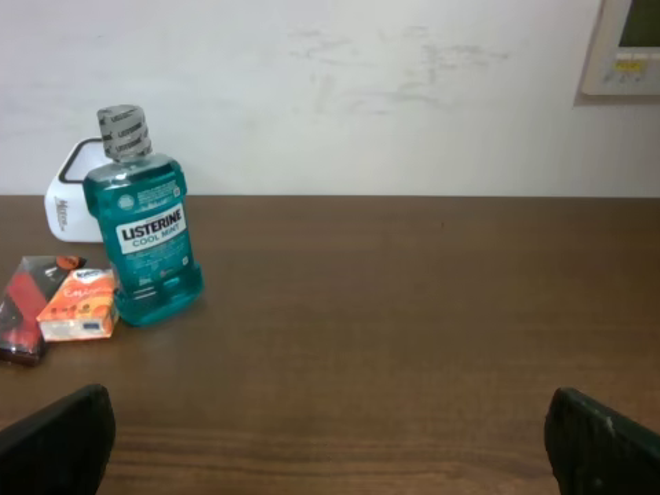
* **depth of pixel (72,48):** 55.6 cm
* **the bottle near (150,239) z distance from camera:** 35.2 cm
